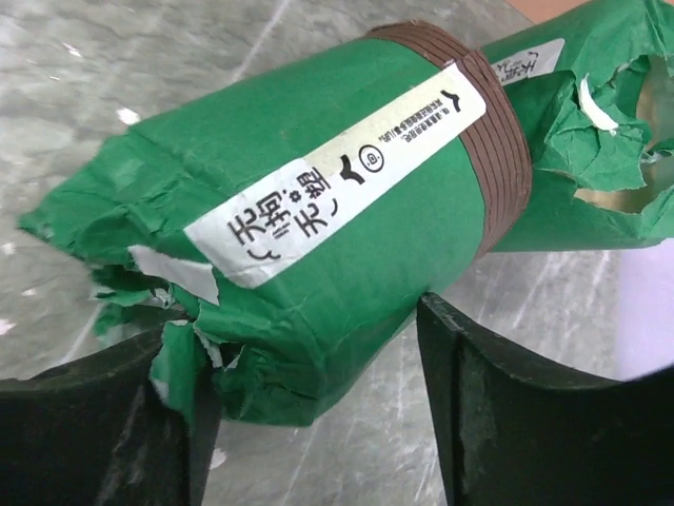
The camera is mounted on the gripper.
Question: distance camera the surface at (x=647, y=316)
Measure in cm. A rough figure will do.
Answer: 47 cm

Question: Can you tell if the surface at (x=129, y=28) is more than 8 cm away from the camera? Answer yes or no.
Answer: yes

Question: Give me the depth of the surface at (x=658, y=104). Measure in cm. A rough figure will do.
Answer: 18 cm

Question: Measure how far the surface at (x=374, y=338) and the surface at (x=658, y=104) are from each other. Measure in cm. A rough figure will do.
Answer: 17 cm

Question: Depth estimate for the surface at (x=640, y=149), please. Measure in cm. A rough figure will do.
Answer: 16 cm

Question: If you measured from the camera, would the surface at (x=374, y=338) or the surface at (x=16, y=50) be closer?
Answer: the surface at (x=374, y=338)

